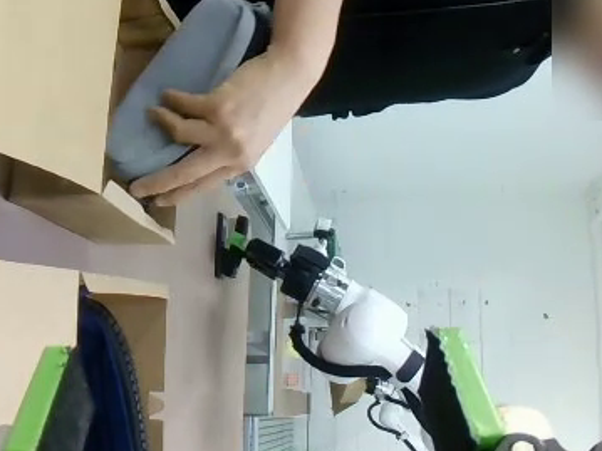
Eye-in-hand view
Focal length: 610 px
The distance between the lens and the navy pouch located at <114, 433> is 16.9 in.
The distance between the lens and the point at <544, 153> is 135.4 in.
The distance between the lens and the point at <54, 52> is 15.7 in.
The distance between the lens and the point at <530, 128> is 127.7 in.
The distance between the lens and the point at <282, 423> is 100.2 in.
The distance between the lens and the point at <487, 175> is 143.8 in.
